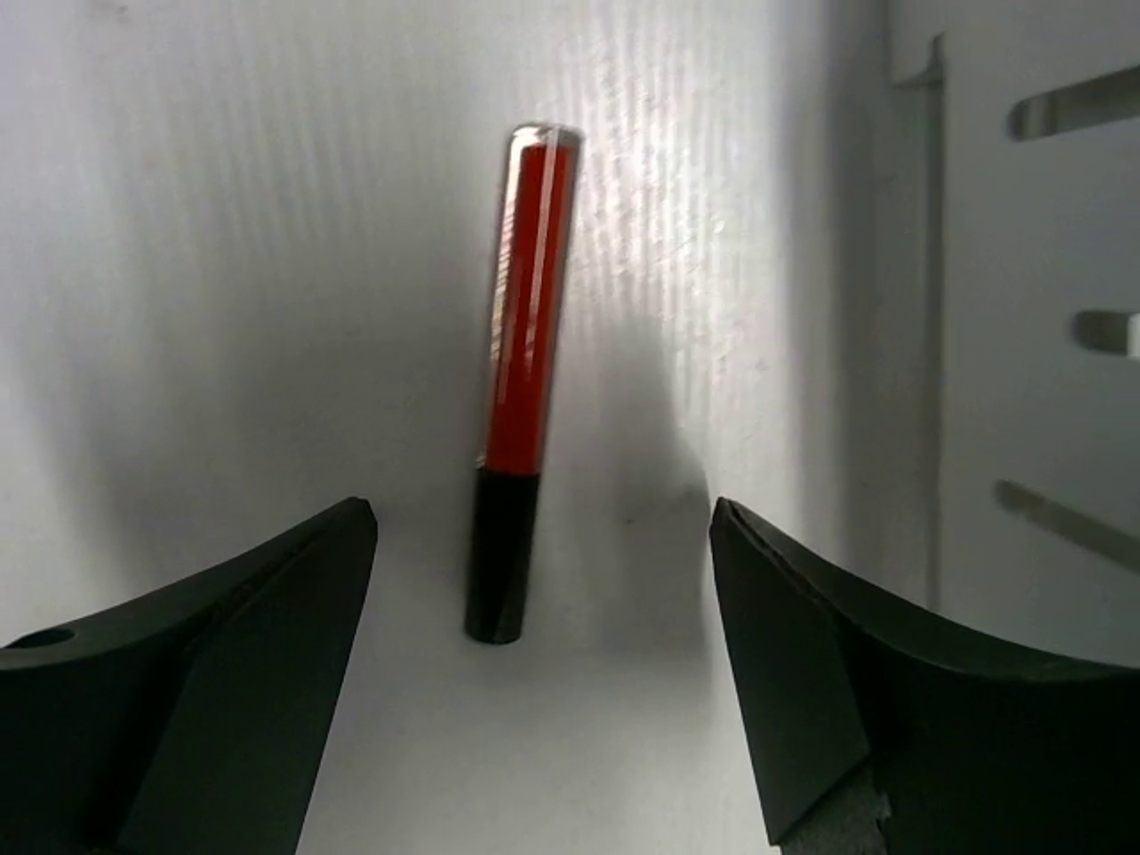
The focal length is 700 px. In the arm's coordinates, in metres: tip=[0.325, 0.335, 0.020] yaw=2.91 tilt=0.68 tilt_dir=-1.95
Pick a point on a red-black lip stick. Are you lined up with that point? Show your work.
Red-black lip stick: pixel (544, 152)
Spot straight below the gripper: (540, 515)
Offset right in the image ≈ 0.000 m
Offset up in the image ≈ 0.073 m
Image right, in the arm's axes = (cos(yaw), sin(yaw)) = (cos(2.91), sin(2.91)) = (-0.973, 0.230)
Image up, in the arm's axes = (-sin(yaw), cos(yaw)) = (-0.230, -0.973)
Move = offset right * image right + offset up * image up = 0.000 * (-0.973, 0.230) + 0.073 * (-0.230, -0.973) = (-0.017, -0.071) m
New position = tip + move = (0.325, 0.335) + (-0.017, -0.071) = (0.308, 0.264) m
Distance to move = sqrt((-0.017)^2 + (-0.071)^2) = 0.073 m
Lined up (within 0.02 m)? 0.073 >= 0.02, so no
